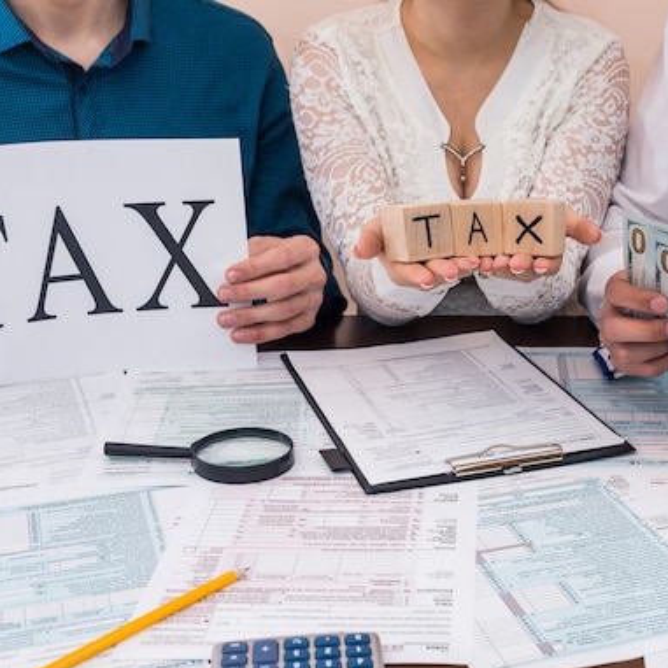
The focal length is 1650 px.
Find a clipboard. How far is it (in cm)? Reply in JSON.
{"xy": [472, 430], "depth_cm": 129.9}
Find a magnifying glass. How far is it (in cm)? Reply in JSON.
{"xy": [225, 454], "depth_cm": 125.5}
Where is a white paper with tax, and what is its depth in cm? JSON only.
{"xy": [72, 256], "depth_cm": 139.3}
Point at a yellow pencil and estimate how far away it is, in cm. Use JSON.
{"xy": [114, 637], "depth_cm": 105.1}
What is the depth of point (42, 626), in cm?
106.9
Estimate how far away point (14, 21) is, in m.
1.547
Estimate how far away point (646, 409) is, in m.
1.352
